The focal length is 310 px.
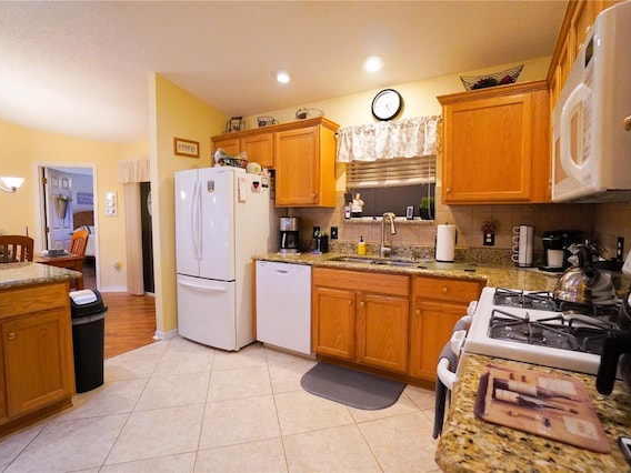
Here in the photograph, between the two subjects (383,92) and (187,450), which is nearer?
(187,450)

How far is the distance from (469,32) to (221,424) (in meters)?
3.03

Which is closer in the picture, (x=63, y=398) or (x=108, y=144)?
(x=63, y=398)

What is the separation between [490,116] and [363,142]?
110cm

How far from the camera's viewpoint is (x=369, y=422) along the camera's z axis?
1.88 m

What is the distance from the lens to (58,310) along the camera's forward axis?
197cm

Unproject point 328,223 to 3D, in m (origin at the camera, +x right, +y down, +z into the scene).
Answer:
(0.14, -0.13, 3.22)

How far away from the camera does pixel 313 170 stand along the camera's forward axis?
2.91 m

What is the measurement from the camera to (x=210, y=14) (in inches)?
86.3

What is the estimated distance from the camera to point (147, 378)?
96.6 inches

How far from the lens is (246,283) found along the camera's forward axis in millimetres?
2942

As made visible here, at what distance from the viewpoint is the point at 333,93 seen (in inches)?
120

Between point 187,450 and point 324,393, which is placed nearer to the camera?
point 187,450

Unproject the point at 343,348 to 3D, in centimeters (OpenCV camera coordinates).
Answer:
(23, 90, 247)

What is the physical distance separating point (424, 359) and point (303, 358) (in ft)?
3.54

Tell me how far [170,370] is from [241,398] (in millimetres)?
780

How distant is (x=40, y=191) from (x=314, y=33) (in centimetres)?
467

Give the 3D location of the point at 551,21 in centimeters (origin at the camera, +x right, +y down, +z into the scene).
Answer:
(152, -138, 192)

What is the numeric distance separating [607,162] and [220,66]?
2919 millimetres

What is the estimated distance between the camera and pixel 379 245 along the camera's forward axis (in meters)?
2.92

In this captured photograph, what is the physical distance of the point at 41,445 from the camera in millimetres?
1748

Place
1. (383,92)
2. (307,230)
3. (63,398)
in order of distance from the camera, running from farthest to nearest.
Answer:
(307,230) → (383,92) → (63,398)

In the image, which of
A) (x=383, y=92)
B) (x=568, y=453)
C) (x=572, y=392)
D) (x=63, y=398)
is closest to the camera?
(x=568, y=453)
